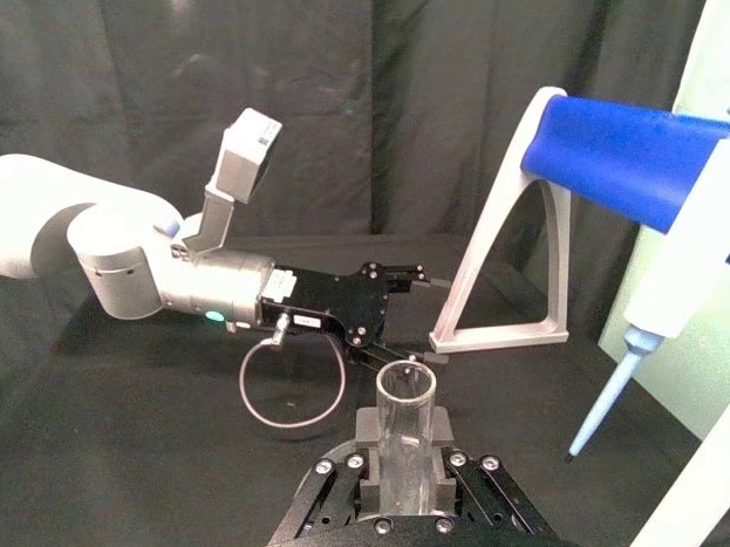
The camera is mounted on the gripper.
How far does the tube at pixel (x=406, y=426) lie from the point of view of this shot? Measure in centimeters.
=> 13cm
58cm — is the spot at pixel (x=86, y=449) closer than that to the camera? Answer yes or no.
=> yes
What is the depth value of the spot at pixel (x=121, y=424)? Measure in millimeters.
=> 391mm
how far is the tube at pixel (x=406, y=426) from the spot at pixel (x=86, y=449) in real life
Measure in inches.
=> 14in
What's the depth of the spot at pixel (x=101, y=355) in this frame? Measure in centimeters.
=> 47cm
